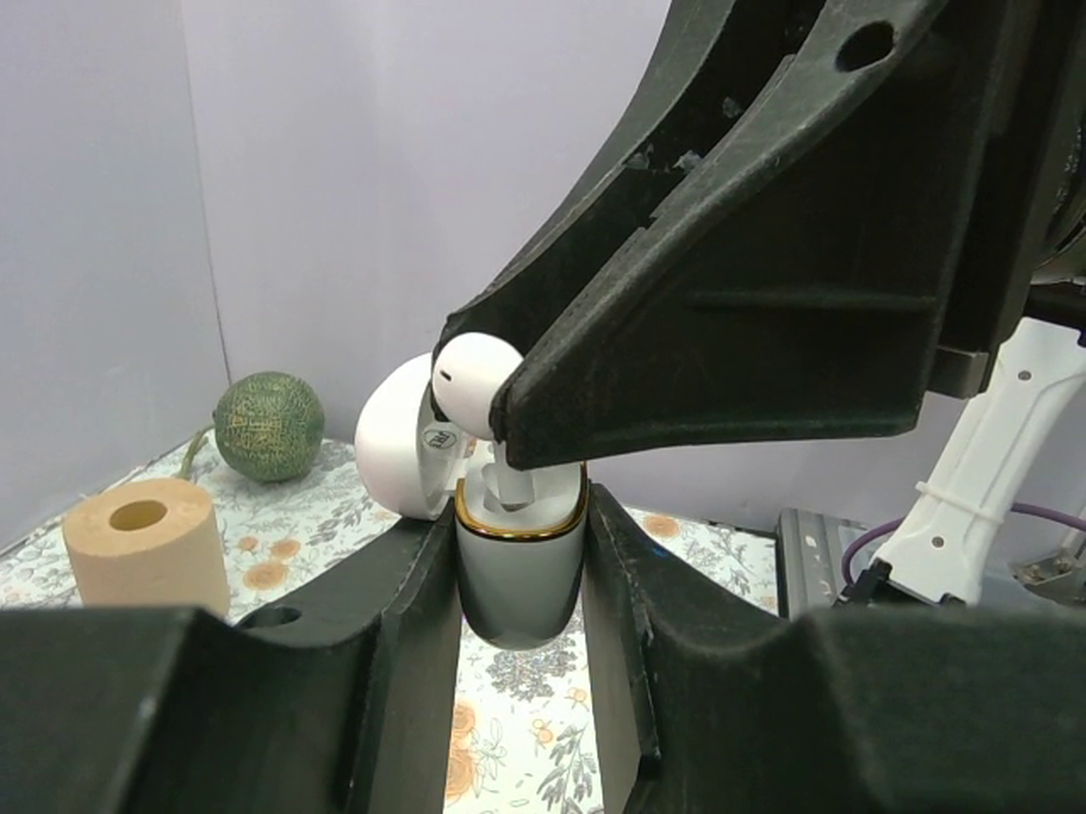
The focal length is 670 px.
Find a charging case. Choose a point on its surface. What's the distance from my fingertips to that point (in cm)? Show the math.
Where the fingertips would meet: at (523, 493), depth ≈ 14.9 cm
Charging case: at (518, 555), depth ≈ 10.6 cm
Ahead = object depth − fingertip depth = 10.6 − 14.9 = -4.3 cm
Right of the fingertips ≈ 0.0 cm
Down from the fingertips ≈ 0.5 cm
Distance = √(ahead² + right² + down²) = √((-4.3)² + 0.0² + 0.5²) = 4.3 cm
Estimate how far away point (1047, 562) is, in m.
0.697
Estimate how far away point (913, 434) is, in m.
0.704
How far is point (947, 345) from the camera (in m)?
0.124
